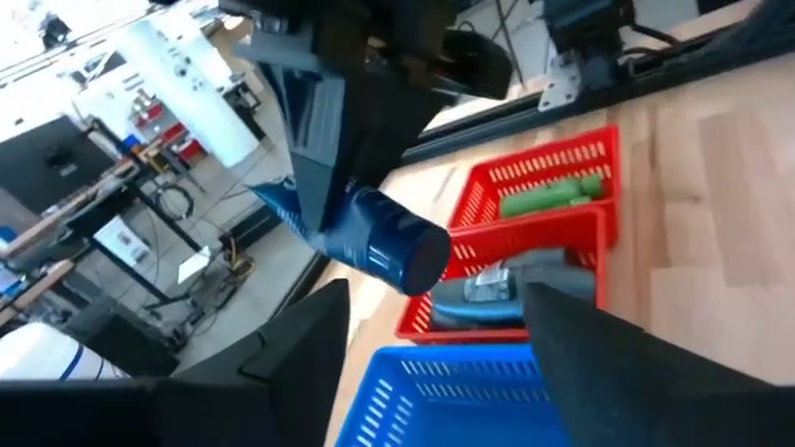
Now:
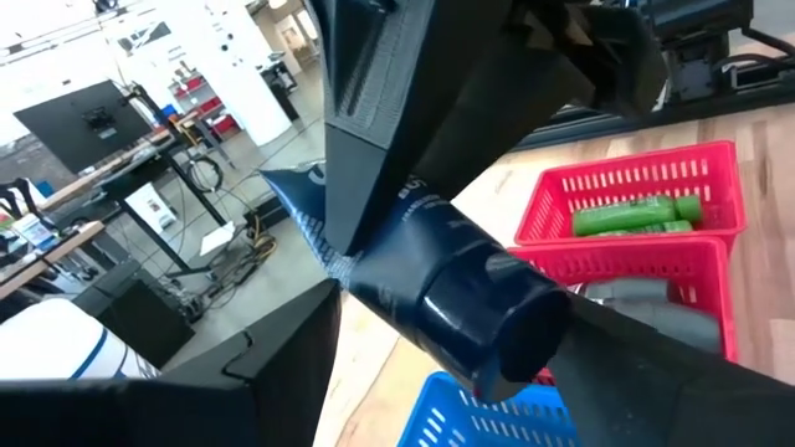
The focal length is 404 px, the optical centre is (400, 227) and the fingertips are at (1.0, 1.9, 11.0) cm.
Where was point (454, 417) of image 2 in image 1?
[400, 386]
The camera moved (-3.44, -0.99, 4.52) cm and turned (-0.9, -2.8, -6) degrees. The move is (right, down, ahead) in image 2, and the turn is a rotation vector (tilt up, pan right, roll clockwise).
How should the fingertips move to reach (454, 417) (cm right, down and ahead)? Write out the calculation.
In image 1: (400, 386)
Lens distortion: small
Without the rotation = (400, 386) rotated by (0.9, 2.8, 6) degrees = (403, 379)
Shift in x = 403 - 454 = -51 px
Pixels from centre = 403 - 400 = 3 px
Depth = (focal length * move right - pixels from centre * move ahead) / shift = (404 * (-3.44) - 3 * 4.52) / (-51) = (-1389.76 - 13.56) / (-51) = -1403.32 / (-51) = 27.5 cm
Right of the camera ~ 3.6 cm
Down from the camera ~ 13.1 cm
Offset = (right, down, depth) - fingertips = (3.6, 13.1, 27.5) - (1.0, 1.9, 11.0) = (2.6, 11.2, 16.5) cm
Would the fingertips close on that exact spot? no
